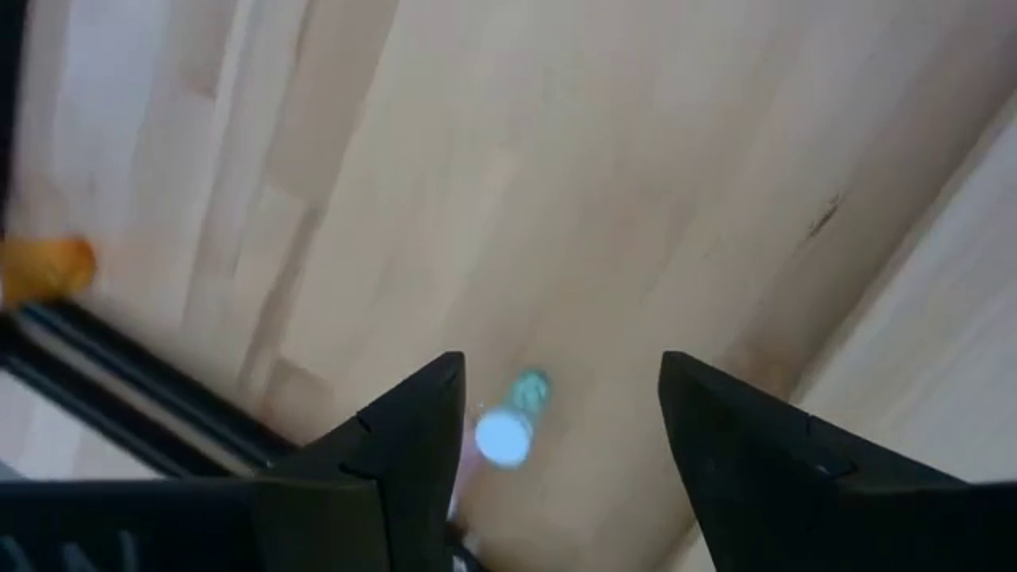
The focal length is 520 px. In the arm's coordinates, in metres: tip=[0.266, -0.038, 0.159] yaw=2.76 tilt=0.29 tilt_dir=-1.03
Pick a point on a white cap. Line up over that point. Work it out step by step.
White cap: pixel (502, 434)
Where the gripper would land: (608, 270)
Offset right in the image ≈ -0.044 m
Offset up in the image ≈ -0.071 m
Image right, in the arm's axes = (cos(yaw), sin(yaw)) = (cos(2.76), sin(2.76)) = (-0.928, 0.372)
Image up, in the arm's axes = (-sin(yaw), cos(yaw)) = (-0.372, -0.928)
Move = offset right × image right + offset up × image up = -0.044 × (-0.928, 0.372) + (-0.071) × (-0.372, -0.928) = (0.067, 0.050) m
Target = tip + move = (0.266, -0.038) + (0.067, 0.050) = (0.333, 0.012) m
Distance to move = √(0.067² + 0.050²) = 0.084 m
Lined up to begin with (within 0.02 m)? 0.084 ≥ 0.02, so no
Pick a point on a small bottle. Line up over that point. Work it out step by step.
Small bottle: pixel (48, 264)
Where the gripper would land: (608, 270)
Offset right in the image ≈ -0.376 m
Offset up in the image ≈ -0.003 m
Image right, in the arm's axes = (cos(yaw), sin(yaw)) = (cos(2.76), sin(2.76)) = (-0.928, 0.372)
Image up, in the arm's axes = (-sin(yaw), cos(yaw)) = (-0.372, -0.928)
Move = offset right × image right + offset up × image up = -0.376 × (-0.928, 0.372) + (-0.003) × (-0.372, -0.928) = (0.350, -0.137) m
Target = tip + move = (0.266, -0.038) + (0.350, -0.137) = (0.616, -0.175) m
Distance to move = √(0.350² + (-0.137)²) = 0.376 m
Lined up to begin with (within 0.02 m)? 0.376 ≥ 0.02, so no
